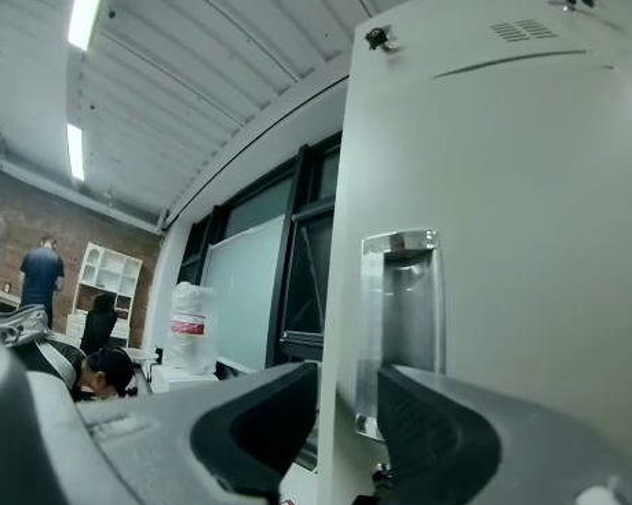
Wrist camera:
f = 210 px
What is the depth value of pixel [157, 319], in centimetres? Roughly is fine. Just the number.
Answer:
274
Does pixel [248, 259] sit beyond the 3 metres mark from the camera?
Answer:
no
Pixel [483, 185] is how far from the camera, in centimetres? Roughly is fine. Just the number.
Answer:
11
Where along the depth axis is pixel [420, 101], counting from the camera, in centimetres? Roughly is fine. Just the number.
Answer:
15
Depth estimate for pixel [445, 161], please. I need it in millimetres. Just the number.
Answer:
123
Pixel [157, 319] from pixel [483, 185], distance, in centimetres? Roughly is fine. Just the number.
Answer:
380
